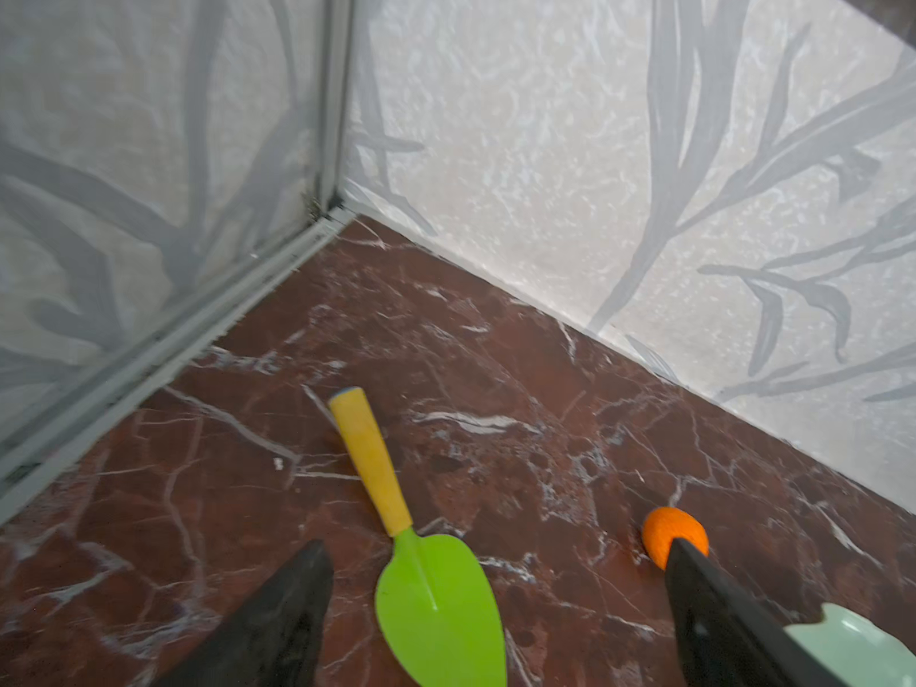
Prompt: In the camera's view, would moving the gripper a little to the right bring it sideways nearer to the small orange ball at (668, 525)?
Response: yes

Prompt: Sweeping sideways from the photo's centre, which direction gets you to the small orange ball at (668, 525) before you hit the edge, right or left?
Response: right

